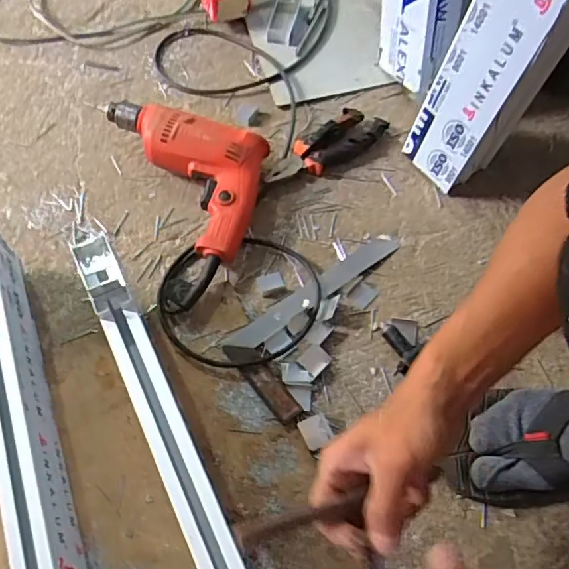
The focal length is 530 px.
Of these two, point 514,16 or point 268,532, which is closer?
point 268,532

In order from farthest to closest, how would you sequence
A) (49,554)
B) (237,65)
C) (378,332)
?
(237,65) → (378,332) → (49,554)

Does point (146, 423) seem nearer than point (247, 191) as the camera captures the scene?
Yes

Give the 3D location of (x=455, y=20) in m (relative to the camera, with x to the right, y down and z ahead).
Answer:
(0.193, -0.298, 0.653)

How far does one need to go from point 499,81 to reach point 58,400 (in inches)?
21.97

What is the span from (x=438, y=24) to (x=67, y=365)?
571 mm

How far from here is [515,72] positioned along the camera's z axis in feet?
1.792

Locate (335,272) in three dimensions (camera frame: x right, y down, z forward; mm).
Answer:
(58, -12, 628)

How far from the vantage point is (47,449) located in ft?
1.575

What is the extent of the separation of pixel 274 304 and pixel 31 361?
0.884 feet

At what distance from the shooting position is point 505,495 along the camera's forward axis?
503 mm

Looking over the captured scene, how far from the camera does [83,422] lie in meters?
0.534

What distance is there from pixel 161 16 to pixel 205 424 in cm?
60.5

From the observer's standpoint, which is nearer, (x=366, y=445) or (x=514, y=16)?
(x=366, y=445)

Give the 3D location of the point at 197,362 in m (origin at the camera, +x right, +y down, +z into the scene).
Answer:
(-0.095, 0.086, 0.568)

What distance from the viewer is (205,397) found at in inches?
21.77

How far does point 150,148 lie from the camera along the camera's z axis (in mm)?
655

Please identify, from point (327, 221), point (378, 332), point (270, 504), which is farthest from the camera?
point (327, 221)

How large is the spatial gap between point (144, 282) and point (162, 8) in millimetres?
454

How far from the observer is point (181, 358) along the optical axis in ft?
1.878

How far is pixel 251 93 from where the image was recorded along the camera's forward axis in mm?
749

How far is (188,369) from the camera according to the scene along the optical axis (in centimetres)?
56.7

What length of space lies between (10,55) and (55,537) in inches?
26.61
